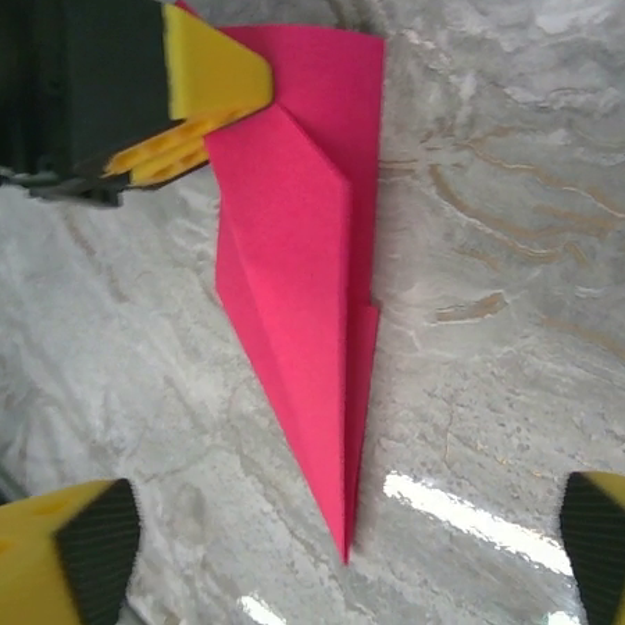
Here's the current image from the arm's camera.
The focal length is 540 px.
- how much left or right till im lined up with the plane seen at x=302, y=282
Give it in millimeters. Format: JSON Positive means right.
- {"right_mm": -15}
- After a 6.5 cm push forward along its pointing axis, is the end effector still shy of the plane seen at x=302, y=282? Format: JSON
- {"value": true}
